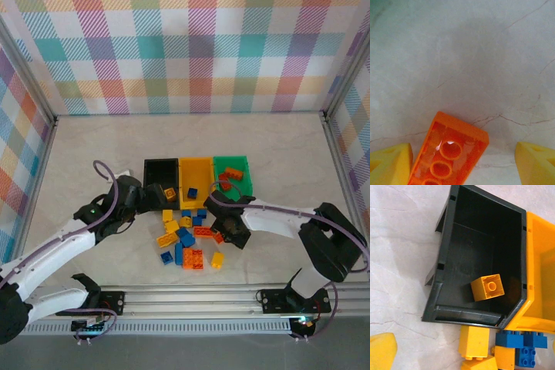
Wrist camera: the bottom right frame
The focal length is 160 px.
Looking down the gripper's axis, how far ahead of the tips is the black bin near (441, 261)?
Around 8.8 cm.

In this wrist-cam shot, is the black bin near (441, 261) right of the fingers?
No.

